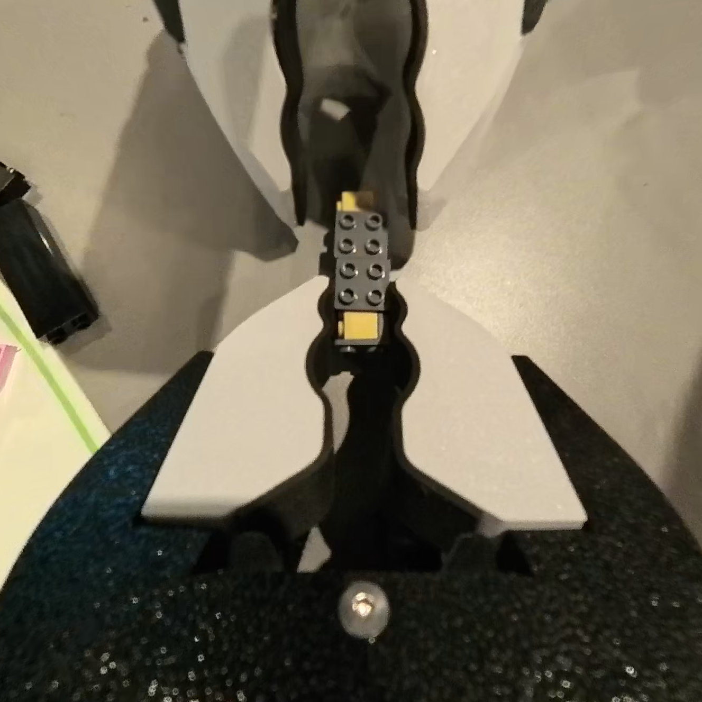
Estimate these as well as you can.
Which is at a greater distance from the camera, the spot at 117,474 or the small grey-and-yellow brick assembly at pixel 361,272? small grey-and-yellow brick assembly at pixel 361,272
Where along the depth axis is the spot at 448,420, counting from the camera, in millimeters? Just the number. 80
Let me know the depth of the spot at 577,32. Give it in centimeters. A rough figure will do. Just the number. 17
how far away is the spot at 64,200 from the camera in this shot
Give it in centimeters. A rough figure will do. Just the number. 15
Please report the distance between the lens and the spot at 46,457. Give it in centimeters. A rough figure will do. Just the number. 13
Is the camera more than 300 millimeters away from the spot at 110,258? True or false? false
